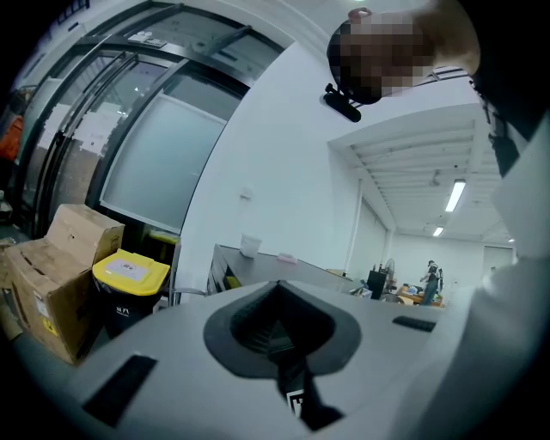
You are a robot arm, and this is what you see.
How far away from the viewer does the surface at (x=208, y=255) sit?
The depth is 86.5cm.
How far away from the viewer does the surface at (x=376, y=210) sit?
The depth is 286.0cm.
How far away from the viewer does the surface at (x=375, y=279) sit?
The depth is 215.3cm.
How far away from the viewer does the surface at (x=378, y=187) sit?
The depth is 236.2cm.
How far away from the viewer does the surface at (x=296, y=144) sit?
The depth is 122.5cm.
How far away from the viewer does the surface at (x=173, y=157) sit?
The depth is 92.4cm.
